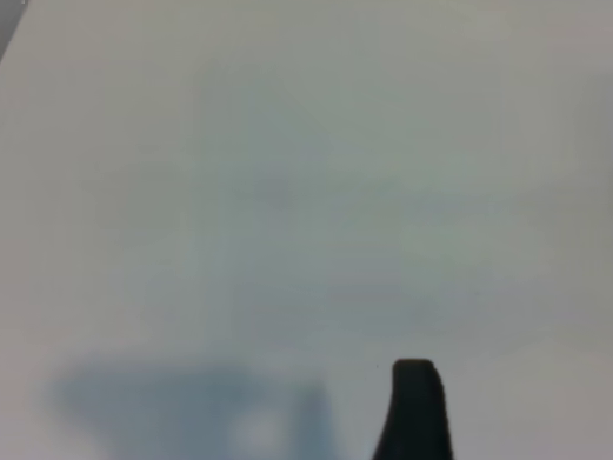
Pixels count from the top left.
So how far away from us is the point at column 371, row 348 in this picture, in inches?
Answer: approximately 14 in
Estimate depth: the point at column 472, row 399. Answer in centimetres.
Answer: approximately 34 cm
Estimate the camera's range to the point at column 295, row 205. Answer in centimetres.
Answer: approximately 40 cm
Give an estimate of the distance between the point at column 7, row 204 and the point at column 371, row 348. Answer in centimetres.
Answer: approximately 25 cm
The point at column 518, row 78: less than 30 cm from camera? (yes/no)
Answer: no
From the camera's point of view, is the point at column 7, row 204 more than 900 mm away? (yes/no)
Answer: no
